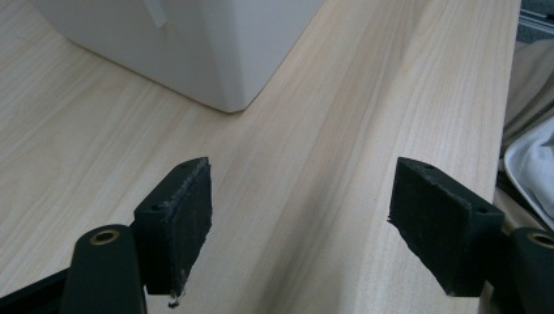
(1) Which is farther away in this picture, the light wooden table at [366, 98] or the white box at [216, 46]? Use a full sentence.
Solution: Between the light wooden table at [366, 98] and the white box at [216, 46], the one lying at greater depth is the light wooden table.
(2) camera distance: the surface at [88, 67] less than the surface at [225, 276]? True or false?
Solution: false
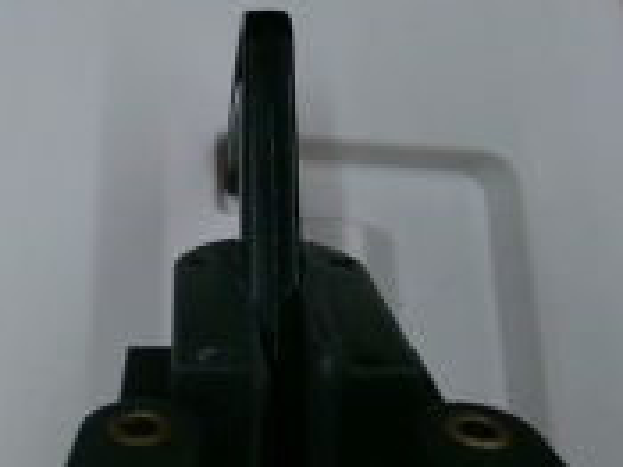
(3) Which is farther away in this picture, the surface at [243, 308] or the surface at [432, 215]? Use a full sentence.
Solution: Between the surface at [243, 308] and the surface at [432, 215], the one lying at greater depth is the surface at [432, 215].
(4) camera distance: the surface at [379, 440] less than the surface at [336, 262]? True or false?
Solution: true
